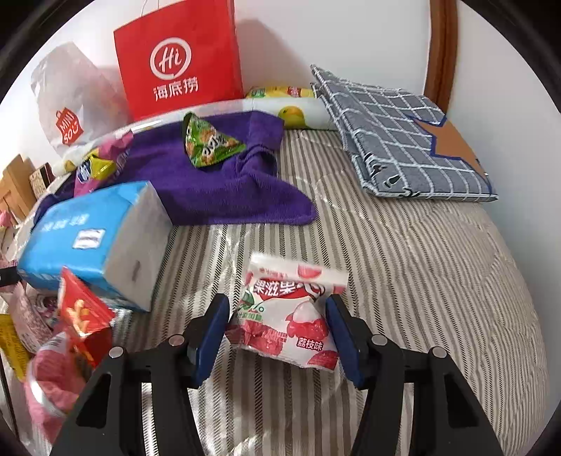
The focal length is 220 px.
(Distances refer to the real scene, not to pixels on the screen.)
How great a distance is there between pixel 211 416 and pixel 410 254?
18.9 centimetres

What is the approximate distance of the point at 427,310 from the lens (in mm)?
126

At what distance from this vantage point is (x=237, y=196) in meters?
0.16

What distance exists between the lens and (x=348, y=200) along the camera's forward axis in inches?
8.01

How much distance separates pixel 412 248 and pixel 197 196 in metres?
0.19

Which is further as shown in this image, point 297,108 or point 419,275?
point 297,108

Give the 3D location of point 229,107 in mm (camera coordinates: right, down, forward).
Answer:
(-77, -217, 288)

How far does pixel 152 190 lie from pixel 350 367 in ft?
0.55

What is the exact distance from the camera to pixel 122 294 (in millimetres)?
102

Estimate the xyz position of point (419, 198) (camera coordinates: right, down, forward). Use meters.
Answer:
(0.156, -0.050, 0.196)

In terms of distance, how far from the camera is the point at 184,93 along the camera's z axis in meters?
0.29

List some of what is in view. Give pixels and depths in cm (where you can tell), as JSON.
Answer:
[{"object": "red paper bag", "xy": [179, 59]}, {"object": "lychee-flavour pouch", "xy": [291, 315], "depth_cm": 9.9}]

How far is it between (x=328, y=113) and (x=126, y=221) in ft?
1.05

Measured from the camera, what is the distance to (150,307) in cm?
13.2

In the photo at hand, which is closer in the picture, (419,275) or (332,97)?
(419,275)

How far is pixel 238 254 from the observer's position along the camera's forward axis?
0.16m

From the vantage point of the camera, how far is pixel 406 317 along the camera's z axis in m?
0.12

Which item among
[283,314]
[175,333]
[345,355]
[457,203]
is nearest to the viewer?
[345,355]
